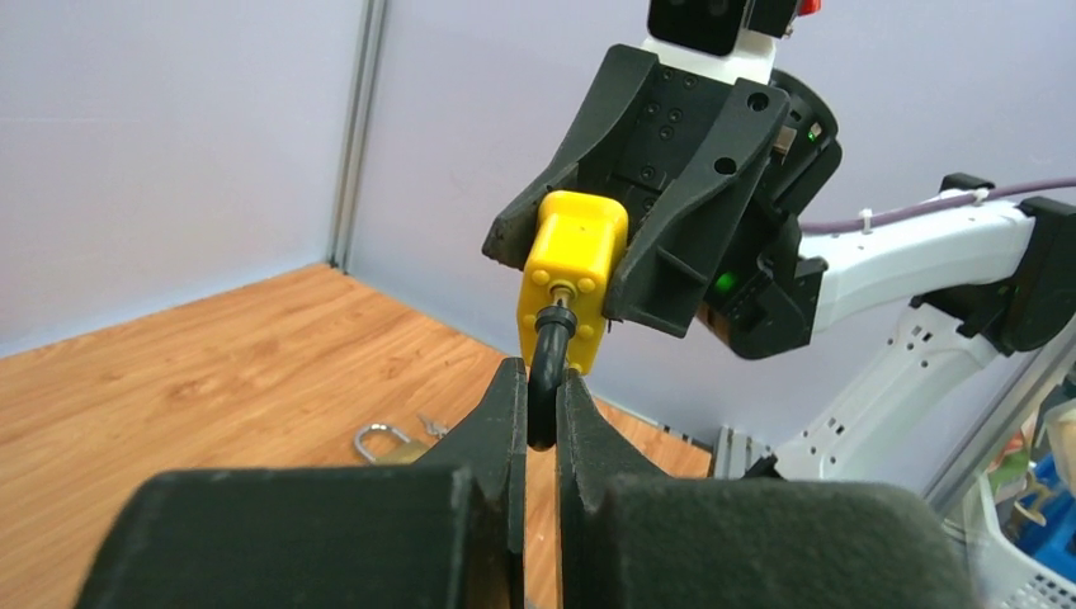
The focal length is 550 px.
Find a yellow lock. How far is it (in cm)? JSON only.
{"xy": [580, 240], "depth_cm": 14.7}
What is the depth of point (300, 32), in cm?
73.5
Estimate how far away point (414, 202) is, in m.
0.923
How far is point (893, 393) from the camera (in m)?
0.455
